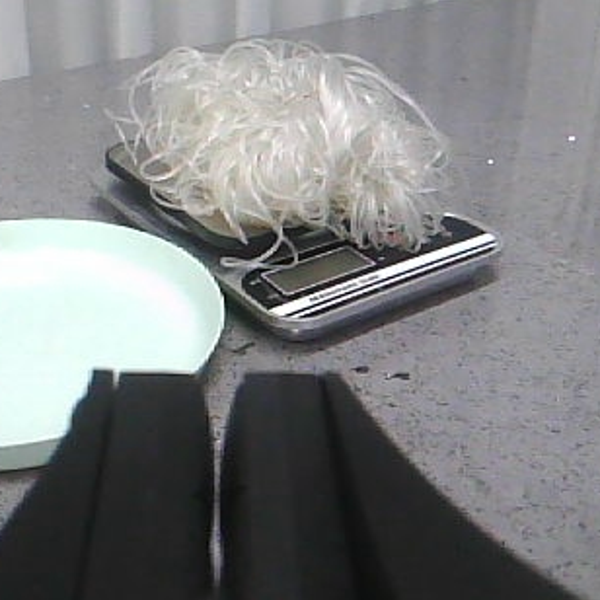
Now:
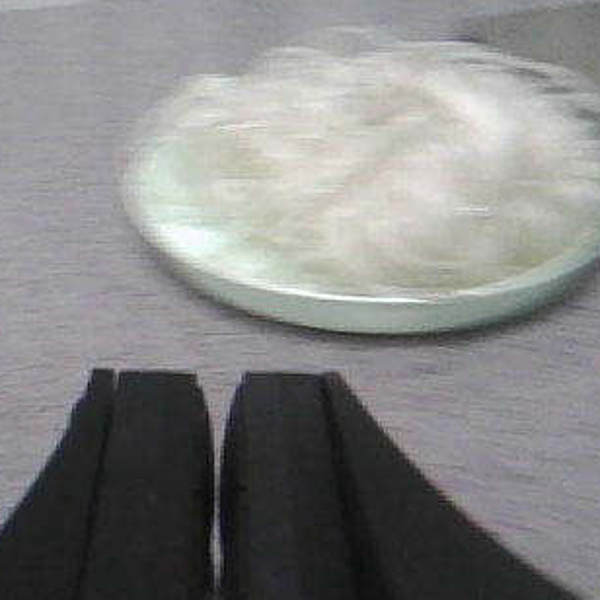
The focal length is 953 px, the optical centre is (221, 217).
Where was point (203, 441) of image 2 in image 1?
on the gripper
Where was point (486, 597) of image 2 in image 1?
on the gripper
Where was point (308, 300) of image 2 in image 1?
out of view
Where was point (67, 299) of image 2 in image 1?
out of view
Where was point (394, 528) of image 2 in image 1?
on the gripper
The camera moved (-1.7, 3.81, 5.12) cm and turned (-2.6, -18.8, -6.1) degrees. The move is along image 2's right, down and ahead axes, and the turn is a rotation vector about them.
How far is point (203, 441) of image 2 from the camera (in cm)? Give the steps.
Match in image 1: it moves with the camera, so can't triangulate
Depth ≈ 10.0 cm
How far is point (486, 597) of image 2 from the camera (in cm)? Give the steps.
Match in image 1: it moves with the camera, so can't triangulate
Depth ≈ 7.1 cm
